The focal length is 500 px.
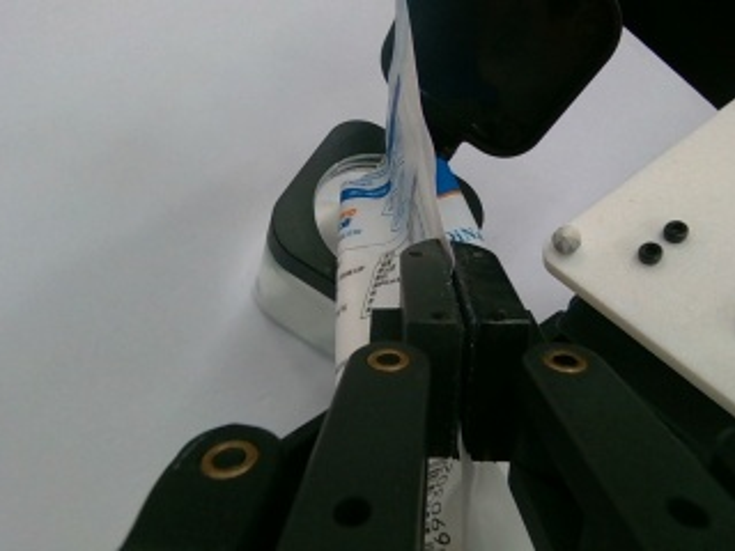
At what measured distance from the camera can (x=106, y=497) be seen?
0.658 feet

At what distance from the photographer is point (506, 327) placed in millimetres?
80

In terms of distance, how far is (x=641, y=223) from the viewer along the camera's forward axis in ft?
0.413

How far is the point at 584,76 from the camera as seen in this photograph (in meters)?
0.174

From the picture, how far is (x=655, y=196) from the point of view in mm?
129

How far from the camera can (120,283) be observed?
0.769 ft

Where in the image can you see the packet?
(409, 173)

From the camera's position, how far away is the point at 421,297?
0.291ft

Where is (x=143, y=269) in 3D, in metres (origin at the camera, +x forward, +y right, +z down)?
(0.240, -0.105, -0.003)

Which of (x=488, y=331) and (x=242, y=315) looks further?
(x=242, y=315)

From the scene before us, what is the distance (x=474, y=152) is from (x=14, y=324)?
27.0 cm

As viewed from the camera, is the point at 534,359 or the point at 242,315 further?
the point at 242,315

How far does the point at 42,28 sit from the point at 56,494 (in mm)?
238

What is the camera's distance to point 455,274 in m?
0.100

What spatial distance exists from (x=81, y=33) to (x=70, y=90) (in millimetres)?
41

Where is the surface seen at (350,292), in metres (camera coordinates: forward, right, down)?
(0.141, -0.005, 0.005)

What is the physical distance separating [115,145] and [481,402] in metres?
0.246

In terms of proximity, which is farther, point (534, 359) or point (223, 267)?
point (223, 267)
